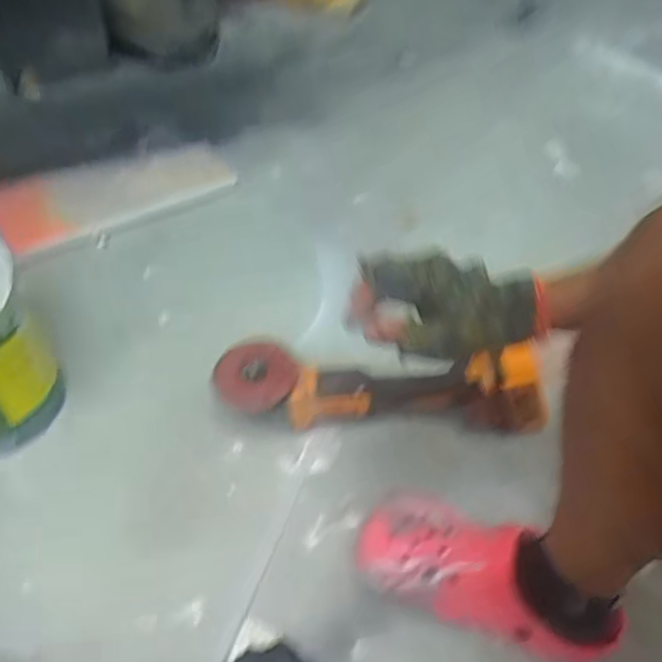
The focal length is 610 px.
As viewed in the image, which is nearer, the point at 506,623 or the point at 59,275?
the point at 506,623

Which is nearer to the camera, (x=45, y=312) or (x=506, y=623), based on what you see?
(x=506, y=623)

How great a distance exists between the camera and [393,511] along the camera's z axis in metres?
0.622

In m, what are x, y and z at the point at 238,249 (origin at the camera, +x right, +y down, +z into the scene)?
(-0.169, -0.149, 1.111)

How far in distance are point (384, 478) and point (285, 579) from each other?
0.164 m

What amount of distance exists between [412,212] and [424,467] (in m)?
0.761

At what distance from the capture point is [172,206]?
108.0cm

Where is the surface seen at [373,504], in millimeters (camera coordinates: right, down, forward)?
(49, 202, 704)

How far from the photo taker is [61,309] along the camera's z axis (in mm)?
841

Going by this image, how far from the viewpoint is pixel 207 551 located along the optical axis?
0.668 m

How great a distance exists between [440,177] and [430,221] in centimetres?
16.1

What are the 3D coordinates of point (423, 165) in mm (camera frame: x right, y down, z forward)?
(223, -400, 1467)

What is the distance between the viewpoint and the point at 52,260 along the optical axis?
962 millimetres

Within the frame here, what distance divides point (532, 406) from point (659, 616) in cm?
25.3

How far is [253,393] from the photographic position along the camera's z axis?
2.340ft

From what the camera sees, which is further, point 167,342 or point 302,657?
point 167,342

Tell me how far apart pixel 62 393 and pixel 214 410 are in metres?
0.205

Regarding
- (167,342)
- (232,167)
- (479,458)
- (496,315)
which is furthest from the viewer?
(232,167)

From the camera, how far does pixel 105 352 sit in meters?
0.887

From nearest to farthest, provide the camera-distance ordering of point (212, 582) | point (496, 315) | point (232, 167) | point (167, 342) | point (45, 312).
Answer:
point (496, 315)
point (212, 582)
point (45, 312)
point (167, 342)
point (232, 167)

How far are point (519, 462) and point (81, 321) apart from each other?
0.621 metres

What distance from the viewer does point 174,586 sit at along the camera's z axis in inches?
25.05

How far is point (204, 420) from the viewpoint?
29.90 inches
